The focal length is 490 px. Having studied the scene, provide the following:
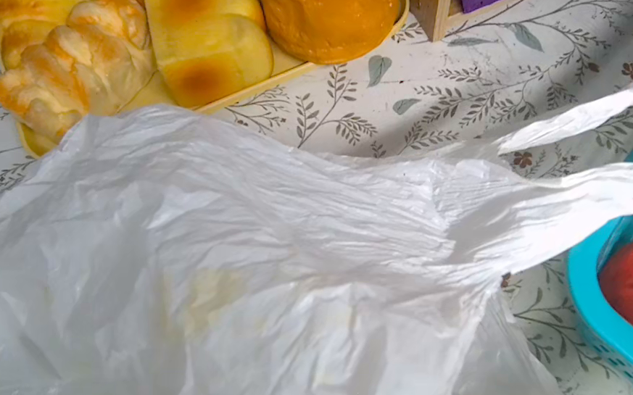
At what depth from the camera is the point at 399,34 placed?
407mm

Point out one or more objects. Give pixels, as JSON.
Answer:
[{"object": "white plastic carrier bag", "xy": [178, 324]}]

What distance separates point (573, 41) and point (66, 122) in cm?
38.9

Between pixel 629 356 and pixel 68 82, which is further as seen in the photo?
pixel 68 82

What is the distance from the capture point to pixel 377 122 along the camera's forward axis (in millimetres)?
373

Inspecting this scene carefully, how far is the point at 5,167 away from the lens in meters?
0.387

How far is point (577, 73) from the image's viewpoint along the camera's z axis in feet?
1.227

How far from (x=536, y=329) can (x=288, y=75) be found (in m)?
0.248

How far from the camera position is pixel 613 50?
1.247ft

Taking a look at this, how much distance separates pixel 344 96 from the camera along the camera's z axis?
1.266ft

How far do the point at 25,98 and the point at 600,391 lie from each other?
0.407 meters

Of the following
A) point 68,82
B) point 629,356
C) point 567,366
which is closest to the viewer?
point 629,356

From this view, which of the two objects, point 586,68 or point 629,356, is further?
point 586,68

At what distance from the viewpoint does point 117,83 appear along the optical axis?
372 mm

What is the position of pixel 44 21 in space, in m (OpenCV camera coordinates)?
(-0.190, -0.117, 0.391)

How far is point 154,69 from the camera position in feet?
1.288

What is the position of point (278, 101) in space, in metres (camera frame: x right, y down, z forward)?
(-0.026, -0.069, 0.390)

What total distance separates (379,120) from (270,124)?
0.082 meters
